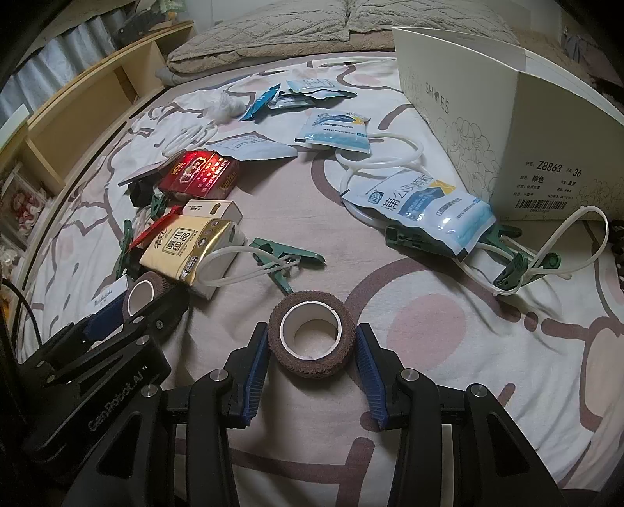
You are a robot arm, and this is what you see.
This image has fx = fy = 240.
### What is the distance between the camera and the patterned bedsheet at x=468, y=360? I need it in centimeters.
10 centimeters

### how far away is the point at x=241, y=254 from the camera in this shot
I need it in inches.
7 inches

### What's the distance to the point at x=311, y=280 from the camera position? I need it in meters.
0.15 meters

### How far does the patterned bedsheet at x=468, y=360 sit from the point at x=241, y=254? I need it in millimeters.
161 millimeters

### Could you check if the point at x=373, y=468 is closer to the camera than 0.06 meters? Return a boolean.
false

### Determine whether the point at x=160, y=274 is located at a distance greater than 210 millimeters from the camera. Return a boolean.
false

